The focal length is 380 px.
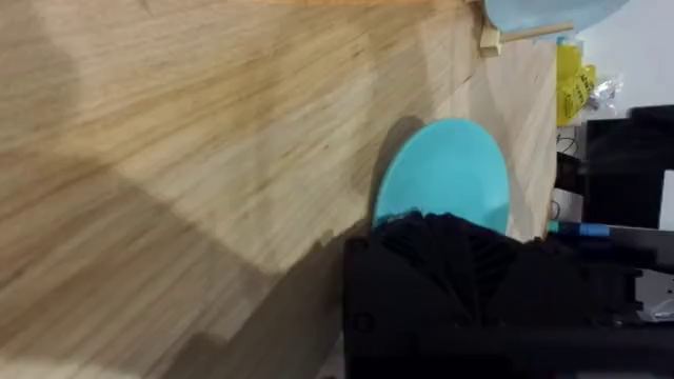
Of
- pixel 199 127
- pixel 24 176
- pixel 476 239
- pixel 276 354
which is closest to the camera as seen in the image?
pixel 24 176

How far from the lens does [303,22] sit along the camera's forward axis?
0.143 m

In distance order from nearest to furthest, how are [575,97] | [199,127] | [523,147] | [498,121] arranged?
[199,127] < [498,121] < [523,147] < [575,97]

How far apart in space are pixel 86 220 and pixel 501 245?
15.0 centimetres

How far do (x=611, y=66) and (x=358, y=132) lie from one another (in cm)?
241.7

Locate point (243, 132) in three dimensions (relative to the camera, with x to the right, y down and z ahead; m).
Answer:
(-0.029, -0.019, 0.121)

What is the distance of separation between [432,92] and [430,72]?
0.013 metres

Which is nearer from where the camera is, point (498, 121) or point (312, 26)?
point (312, 26)

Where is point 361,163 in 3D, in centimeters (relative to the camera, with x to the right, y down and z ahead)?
(1.3, -1.4, 18.2)

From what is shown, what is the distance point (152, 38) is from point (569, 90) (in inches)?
83.25

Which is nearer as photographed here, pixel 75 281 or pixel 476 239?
pixel 75 281

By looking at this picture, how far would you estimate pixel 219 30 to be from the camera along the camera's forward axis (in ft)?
0.368

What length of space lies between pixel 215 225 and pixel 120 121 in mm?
39

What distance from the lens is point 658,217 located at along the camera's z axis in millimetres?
1945

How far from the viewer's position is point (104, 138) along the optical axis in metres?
0.087

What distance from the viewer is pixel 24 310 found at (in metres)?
0.077

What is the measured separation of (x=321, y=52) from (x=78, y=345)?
0.407 ft

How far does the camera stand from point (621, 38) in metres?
1.940

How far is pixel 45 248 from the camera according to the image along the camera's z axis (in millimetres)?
79

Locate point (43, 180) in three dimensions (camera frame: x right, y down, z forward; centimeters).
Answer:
(-5.9, -0.3, 7.8)

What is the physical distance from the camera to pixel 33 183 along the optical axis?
7.7 centimetres

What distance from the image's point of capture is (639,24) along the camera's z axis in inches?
73.96

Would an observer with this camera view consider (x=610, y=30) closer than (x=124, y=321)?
No
